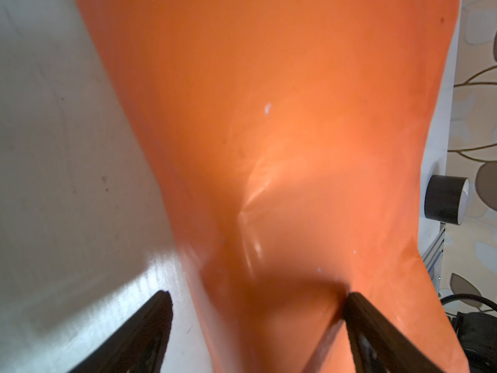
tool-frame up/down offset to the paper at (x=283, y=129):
up: 3.0 in
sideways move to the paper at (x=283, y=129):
right: 0.3 in
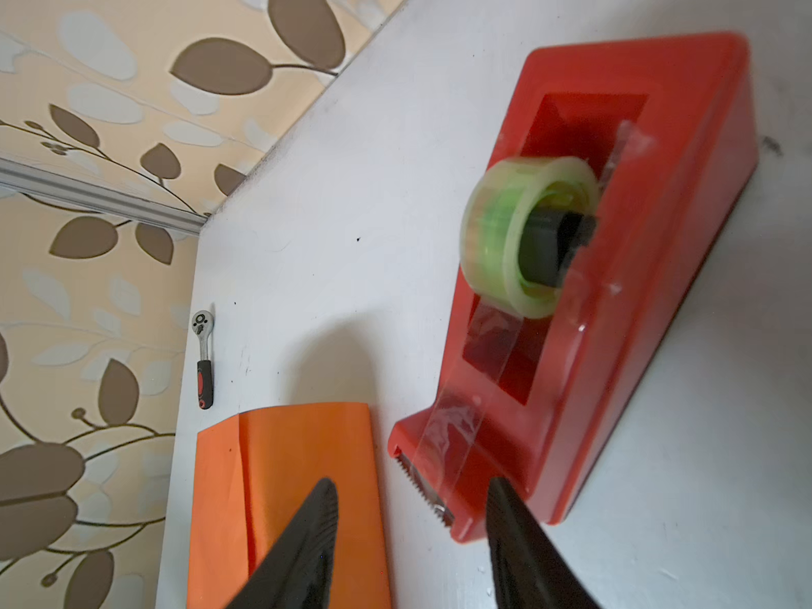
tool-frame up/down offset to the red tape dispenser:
up: 2.8 in
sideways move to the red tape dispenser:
right: 2.7 in
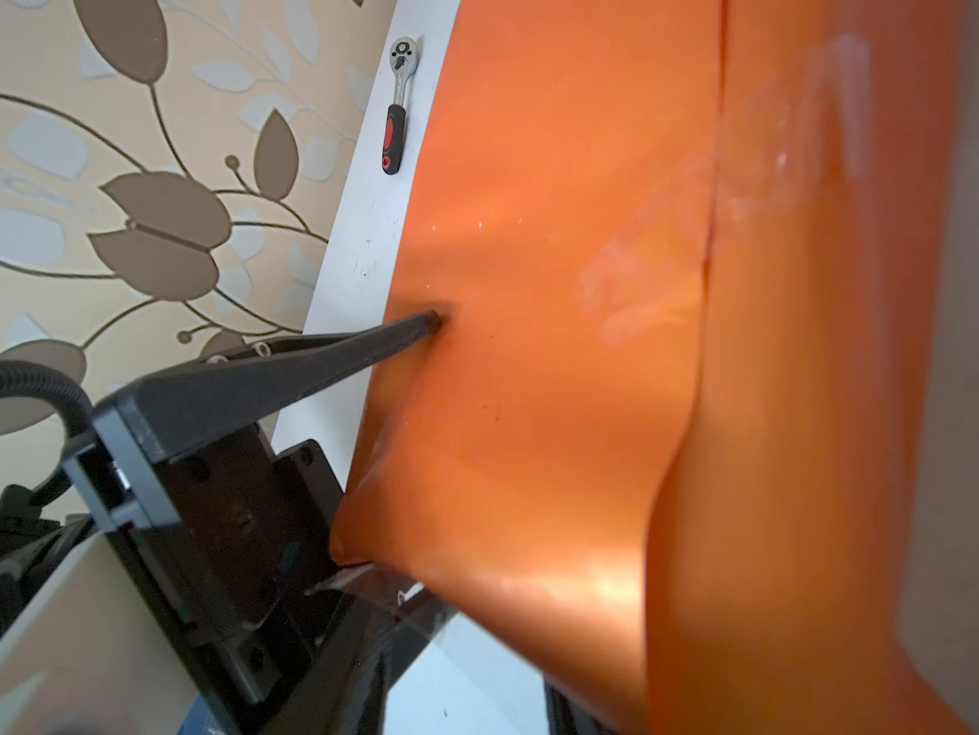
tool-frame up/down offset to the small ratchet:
up: 4.6 in
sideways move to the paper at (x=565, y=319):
right: 0.8 in
